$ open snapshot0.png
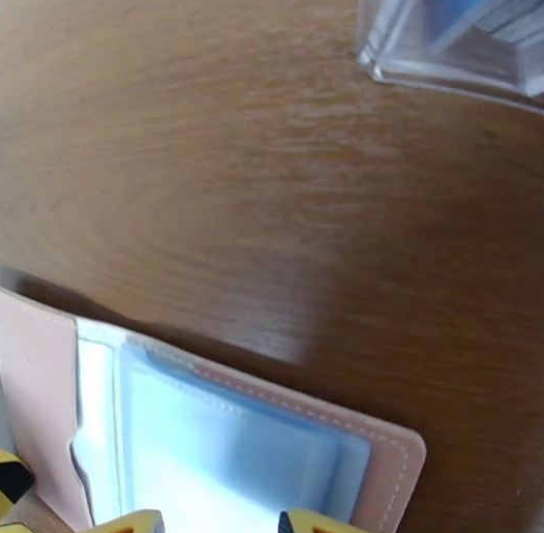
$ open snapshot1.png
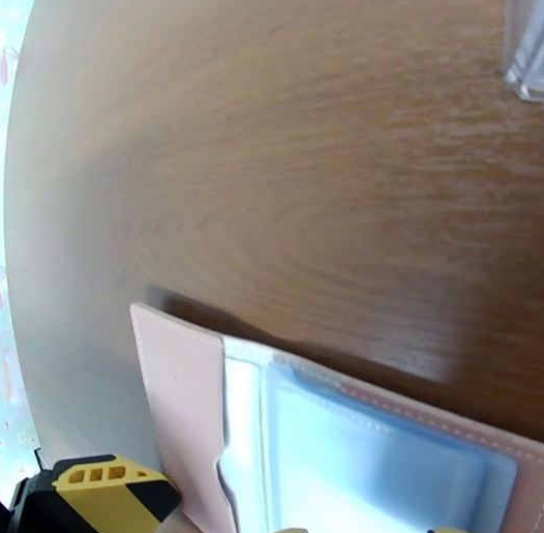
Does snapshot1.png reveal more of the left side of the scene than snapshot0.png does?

yes

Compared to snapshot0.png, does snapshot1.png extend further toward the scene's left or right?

left

